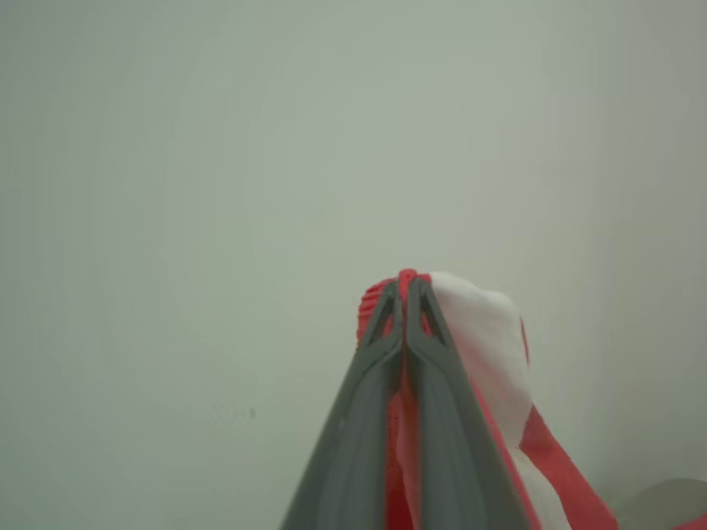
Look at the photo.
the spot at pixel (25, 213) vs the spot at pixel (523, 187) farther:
the spot at pixel (523, 187)
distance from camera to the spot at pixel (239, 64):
379 mm
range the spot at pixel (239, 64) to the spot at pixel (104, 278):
248 mm
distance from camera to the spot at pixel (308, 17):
391 mm
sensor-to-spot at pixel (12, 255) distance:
341 mm
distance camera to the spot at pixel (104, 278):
363 mm
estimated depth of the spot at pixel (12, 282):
342 mm
